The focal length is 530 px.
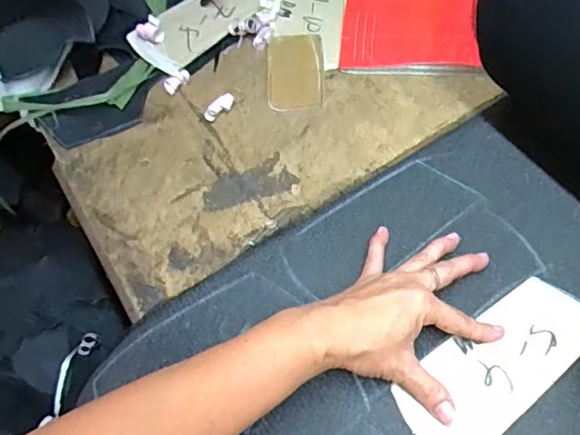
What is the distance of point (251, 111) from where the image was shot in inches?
21.29

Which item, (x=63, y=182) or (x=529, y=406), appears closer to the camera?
(x=529, y=406)

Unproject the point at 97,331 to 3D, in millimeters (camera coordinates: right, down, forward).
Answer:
(-210, 128, 627)

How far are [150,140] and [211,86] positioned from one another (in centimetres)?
8.5

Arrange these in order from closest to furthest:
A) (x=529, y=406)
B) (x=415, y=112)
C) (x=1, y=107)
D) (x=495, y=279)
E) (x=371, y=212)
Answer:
(x=529, y=406), (x=495, y=279), (x=371, y=212), (x=415, y=112), (x=1, y=107)

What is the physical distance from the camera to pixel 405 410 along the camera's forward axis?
0.356m

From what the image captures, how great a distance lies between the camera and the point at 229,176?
19.61 inches

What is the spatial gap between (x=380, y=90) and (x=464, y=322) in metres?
0.270

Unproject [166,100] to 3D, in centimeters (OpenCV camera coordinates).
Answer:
(-12.0, -11.7, 56.1)

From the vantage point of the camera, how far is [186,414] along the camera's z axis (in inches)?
11.82

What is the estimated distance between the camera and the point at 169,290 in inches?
17.48

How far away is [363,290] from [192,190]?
202mm

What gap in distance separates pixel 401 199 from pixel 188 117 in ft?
0.757

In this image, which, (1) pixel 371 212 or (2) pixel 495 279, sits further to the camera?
(1) pixel 371 212

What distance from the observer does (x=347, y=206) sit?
1.497 ft

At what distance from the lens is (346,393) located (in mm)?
368

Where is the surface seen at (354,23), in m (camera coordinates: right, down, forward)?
(0.071, -0.208, 0.569)

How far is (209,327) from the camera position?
0.417 meters

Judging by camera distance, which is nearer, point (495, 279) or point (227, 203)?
point (495, 279)

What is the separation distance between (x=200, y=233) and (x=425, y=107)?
0.802ft

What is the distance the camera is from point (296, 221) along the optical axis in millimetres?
458

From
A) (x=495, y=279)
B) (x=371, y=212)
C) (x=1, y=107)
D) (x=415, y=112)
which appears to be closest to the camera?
(x=495, y=279)
